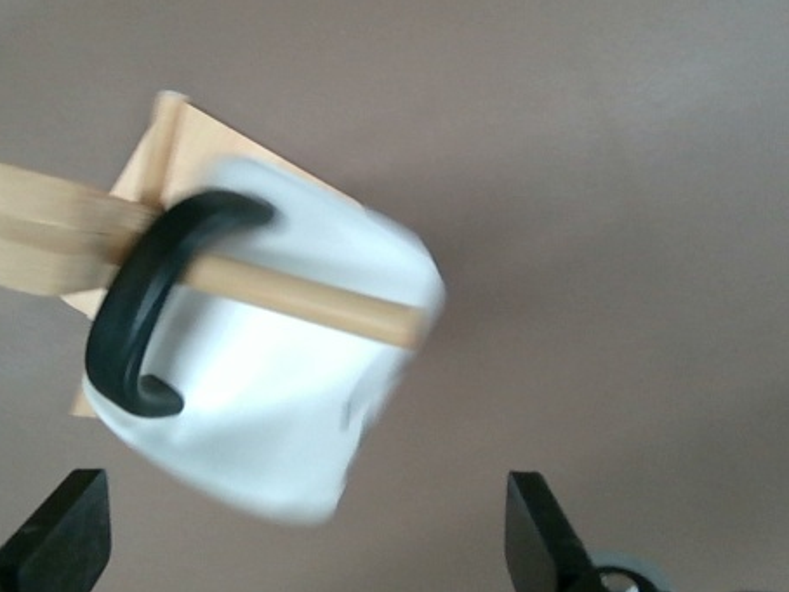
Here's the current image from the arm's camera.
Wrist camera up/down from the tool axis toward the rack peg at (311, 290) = up
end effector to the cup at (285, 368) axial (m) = 0.03
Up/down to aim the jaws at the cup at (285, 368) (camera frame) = up
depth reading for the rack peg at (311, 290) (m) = 0.16
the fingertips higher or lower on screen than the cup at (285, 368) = lower
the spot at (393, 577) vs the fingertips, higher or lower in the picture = lower
